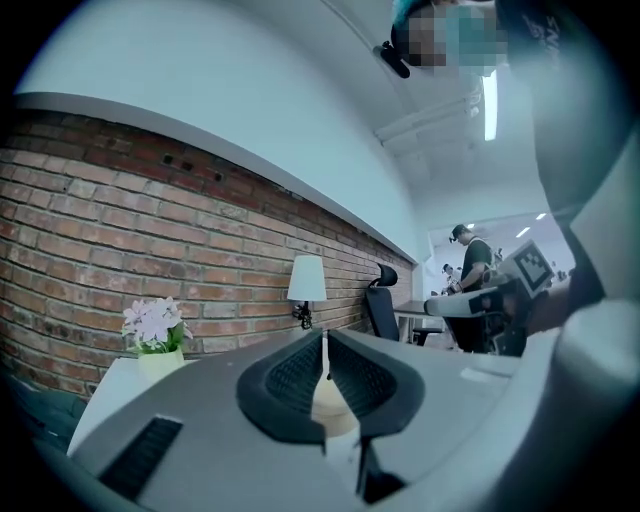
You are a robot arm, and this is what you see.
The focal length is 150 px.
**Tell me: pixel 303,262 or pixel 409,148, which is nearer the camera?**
pixel 303,262

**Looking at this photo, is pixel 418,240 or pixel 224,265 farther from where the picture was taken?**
pixel 418,240

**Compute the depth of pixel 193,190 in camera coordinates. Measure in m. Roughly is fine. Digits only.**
0.4

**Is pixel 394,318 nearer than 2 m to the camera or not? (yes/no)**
Yes.

